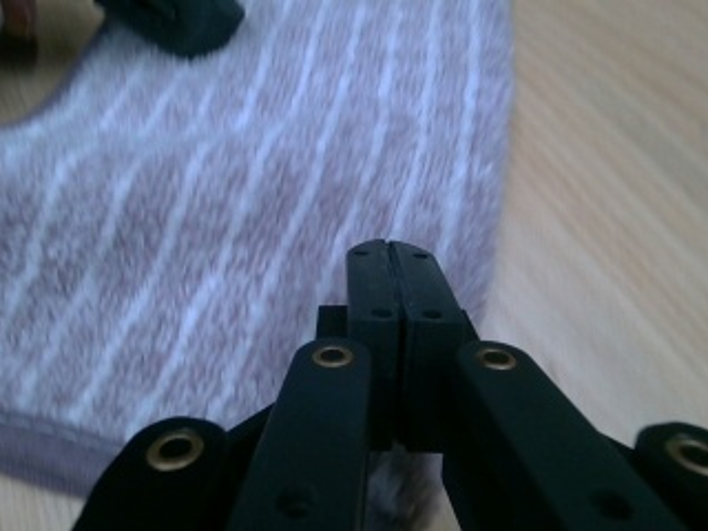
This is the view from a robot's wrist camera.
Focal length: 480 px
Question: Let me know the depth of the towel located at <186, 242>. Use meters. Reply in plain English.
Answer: Measured from the camera, the towel located at <186, 242> is 0.121 meters away.

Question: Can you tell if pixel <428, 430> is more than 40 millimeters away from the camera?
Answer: Yes

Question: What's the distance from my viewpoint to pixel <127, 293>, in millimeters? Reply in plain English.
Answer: From the lens, pixel <127, 293> is about 115 millimeters away.

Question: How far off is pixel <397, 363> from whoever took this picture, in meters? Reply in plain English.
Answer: The distance from the camera to pixel <397, 363> is 0.080 meters.

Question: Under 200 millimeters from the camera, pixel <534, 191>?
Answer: Yes

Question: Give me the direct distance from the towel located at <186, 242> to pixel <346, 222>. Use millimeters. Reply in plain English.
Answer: A straight line from the towel located at <186, 242> to pixel <346, 222> would be 41 millimeters long.

